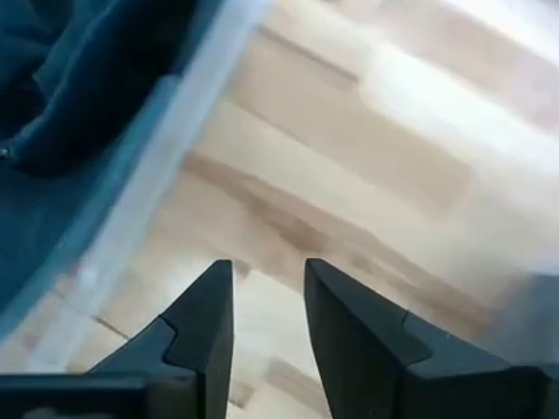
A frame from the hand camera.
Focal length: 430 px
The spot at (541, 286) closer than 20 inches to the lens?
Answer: yes
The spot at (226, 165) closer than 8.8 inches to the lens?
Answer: no
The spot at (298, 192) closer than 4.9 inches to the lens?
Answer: no
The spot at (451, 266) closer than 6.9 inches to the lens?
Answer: no
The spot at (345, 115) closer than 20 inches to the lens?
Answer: yes
